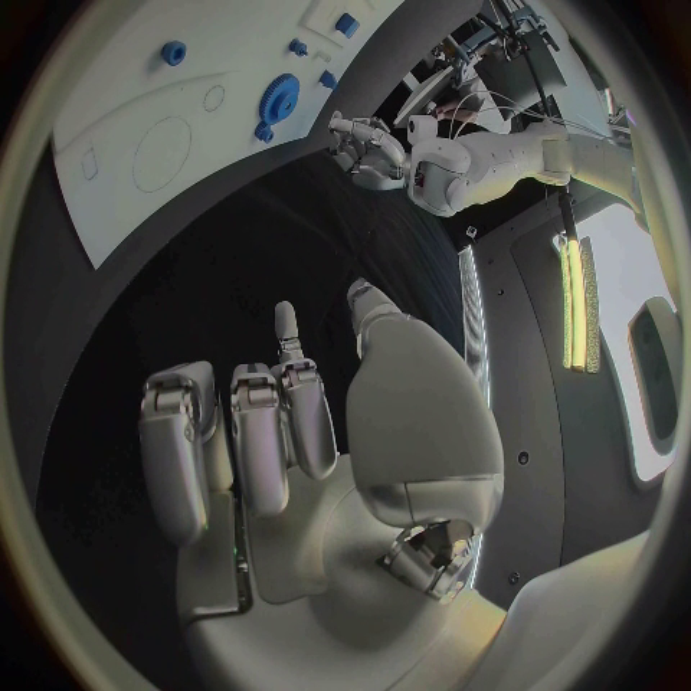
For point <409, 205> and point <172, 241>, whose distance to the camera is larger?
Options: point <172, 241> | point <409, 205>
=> point <409, 205>
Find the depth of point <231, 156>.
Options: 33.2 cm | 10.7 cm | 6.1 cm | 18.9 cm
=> 18.9 cm
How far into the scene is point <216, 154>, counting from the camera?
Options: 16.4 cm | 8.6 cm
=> 16.4 cm
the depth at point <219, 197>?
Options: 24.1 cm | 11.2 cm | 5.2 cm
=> 24.1 cm
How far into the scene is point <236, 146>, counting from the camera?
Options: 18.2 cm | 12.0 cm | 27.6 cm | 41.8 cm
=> 18.2 cm
